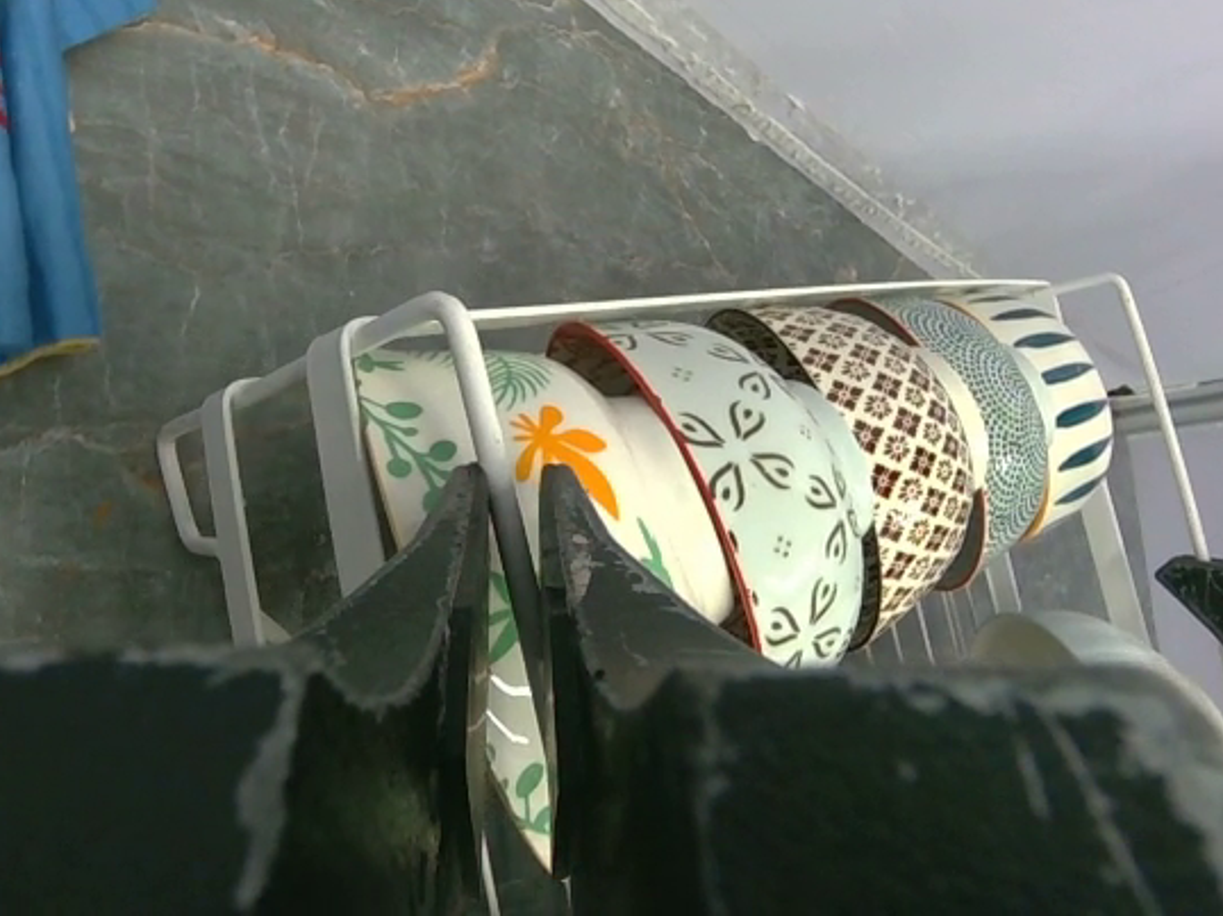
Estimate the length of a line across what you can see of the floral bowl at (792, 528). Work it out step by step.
Physical size ≈ 8.6 cm
Edge pixels: (636, 321), (853, 630)
Size in the image = √((853 − 636)² + (630 − 321)²) = 378 px
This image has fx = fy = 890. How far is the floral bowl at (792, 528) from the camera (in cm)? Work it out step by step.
Distance from the camera = focal length × physical size / size in the image = 890 × 8.6 / 378 = 20.2 cm
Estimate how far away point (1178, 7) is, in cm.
38.5
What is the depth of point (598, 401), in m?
0.180
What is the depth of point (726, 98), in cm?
46.3
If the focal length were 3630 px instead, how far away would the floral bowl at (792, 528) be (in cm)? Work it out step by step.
Distance from the camera = focal length × physical size / size in the image = 3630 × 8.6 / 378 = 82.6 cm
